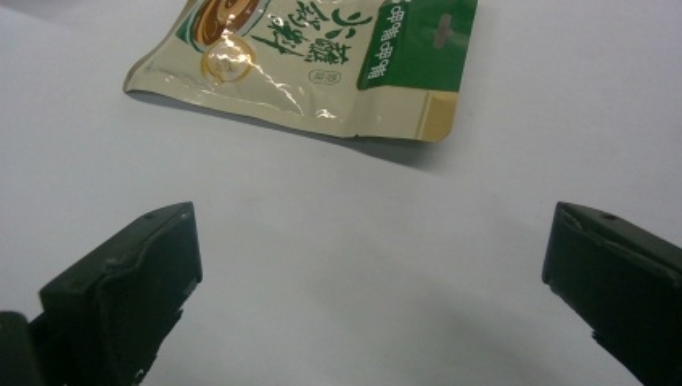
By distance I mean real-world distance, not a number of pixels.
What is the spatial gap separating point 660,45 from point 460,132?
0.391ft

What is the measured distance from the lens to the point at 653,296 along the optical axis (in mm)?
61

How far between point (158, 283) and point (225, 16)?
0.566 ft

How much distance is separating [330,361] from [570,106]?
0.16 meters

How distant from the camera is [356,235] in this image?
0.14 m

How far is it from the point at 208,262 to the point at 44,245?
77 mm

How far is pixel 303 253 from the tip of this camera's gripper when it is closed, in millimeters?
41

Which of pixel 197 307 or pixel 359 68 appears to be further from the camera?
pixel 359 68

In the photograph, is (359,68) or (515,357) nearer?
(515,357)

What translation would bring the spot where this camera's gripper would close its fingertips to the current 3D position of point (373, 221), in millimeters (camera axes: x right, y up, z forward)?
(5, -5, 32)

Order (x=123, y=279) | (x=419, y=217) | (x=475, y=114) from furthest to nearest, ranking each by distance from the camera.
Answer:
(x=475, y=114) → (x=419, y=217) → (x=123, y=279)

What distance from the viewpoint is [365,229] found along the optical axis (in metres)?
0.14

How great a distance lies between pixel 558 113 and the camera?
0.16 meters

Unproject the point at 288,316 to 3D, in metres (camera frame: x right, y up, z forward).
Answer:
(-0.019, -0.046, 0.130)

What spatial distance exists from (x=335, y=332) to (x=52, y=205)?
14.5cm

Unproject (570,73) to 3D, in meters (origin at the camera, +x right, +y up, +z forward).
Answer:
(0.116, 0.060, 0.174)

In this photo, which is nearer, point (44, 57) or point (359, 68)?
point (359, 68)

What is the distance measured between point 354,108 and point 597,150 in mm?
109

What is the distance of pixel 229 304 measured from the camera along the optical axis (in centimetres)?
13.3

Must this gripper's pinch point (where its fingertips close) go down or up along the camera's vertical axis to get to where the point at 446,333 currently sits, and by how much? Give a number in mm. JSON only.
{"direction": "down", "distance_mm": 43}

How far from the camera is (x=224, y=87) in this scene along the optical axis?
0.591ft

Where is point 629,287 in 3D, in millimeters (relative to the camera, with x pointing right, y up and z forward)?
(54, -18, 64)

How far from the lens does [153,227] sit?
74 mm

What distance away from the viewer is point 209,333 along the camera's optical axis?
0.423 feet

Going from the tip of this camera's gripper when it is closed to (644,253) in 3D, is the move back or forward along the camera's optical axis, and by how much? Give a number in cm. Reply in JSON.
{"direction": "back", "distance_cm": 4.9}

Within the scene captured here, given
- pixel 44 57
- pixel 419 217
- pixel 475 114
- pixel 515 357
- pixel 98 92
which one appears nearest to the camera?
pixel 515 357

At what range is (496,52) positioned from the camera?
0.610 feet
